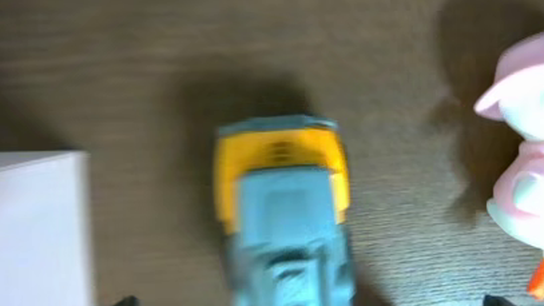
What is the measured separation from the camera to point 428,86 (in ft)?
0.755

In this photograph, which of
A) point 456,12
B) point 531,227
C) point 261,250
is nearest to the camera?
point 261,250

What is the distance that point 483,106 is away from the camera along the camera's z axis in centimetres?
21.4

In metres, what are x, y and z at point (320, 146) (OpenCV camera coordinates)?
(0.021, -0.003, 0.186)

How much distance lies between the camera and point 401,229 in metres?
0.237

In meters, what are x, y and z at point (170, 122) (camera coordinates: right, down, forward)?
(-0.052, -0.016, 0.230)

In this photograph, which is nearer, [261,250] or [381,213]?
[261,250]

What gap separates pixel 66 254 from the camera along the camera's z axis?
0.701 feet

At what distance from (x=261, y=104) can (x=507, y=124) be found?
136 millimetres

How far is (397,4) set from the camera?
226mm

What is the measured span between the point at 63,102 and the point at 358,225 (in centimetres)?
16.8

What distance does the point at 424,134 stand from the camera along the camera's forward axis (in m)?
0.232

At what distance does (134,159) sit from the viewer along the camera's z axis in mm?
232

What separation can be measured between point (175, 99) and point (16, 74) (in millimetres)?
80

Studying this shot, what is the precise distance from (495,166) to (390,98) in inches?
2.81

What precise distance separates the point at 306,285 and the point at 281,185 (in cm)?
4.1

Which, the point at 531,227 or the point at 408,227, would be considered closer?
the point at 531,227

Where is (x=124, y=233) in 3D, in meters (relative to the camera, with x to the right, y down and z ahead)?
(-0.078, 0.043, 0.235)

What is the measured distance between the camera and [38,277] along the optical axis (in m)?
0.187

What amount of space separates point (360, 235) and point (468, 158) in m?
0.074

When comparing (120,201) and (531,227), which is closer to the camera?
(531,227)

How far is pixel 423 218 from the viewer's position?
0.236 meters

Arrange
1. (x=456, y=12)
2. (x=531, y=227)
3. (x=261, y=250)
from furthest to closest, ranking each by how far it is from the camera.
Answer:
(x=456, y=12) > (x=531, y=227) > (x=261, y=250)
